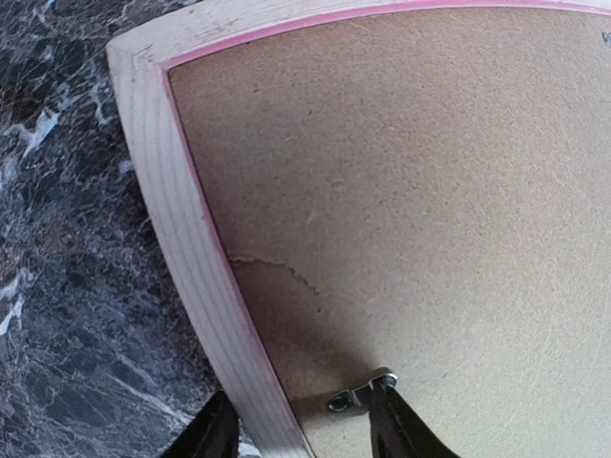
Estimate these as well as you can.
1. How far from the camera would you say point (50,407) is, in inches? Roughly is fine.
4 inches, roughly.
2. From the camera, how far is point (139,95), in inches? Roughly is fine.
3 inches or so.
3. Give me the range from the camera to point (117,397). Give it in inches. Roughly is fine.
Depth: 4 inches.
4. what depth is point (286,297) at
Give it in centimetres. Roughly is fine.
Depth: 10 centimetres.
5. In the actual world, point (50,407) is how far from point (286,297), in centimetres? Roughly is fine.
The distance is about 12 centimetres.
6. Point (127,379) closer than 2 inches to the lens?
No.
